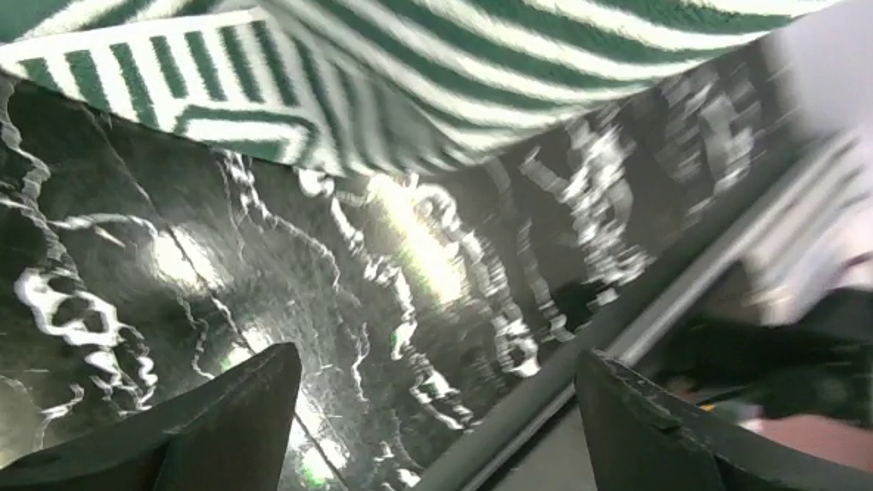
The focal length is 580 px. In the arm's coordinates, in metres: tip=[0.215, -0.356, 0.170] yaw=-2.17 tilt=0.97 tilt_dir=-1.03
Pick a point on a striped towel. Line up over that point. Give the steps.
Striped towel: pixel (233, 52)
Spot straight below the gripper: (270, 323)
Error right in the image ≈ -0.023 m
Error up in the image ≈ 0.125 m
Image right, in the arm's axes = (cos(yaw), sin(yaw)) = (cos(-2.17), sin(-2.17)) = (-0.564, -0.826)
Image up, in the arm's axes = (-sin(yaw), cos(yaw)) = (0.826, -0.564)
Move = error right × image right + error up × image up = -0.023 × (-0.564, -0.826) + 0.125 × (0.826, -0.564) = (0.116, -0.052) m
Target = tip + move = (0.215, -0.356) + (0.116, -0.052) = (0.331, -0.408) m
Distance to move = √(0.116² + (-0.052)²) = 0.127 m
Already lined up (within 0.02 m)? 0.127 ≥ 0.02, so no
